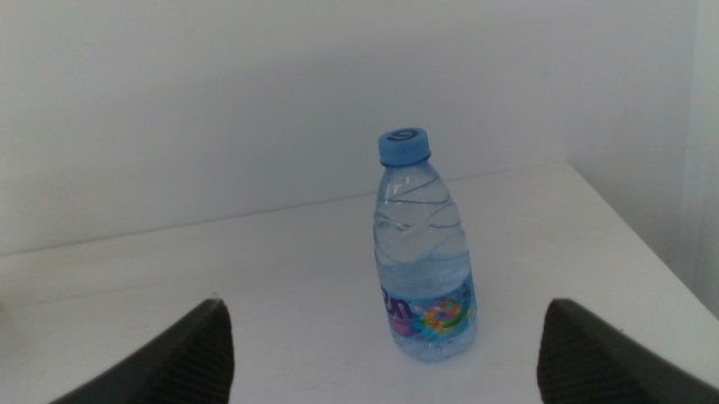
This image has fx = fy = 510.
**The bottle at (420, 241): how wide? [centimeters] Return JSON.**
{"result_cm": 6.2}

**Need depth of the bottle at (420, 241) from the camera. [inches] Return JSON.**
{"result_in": 13.0}

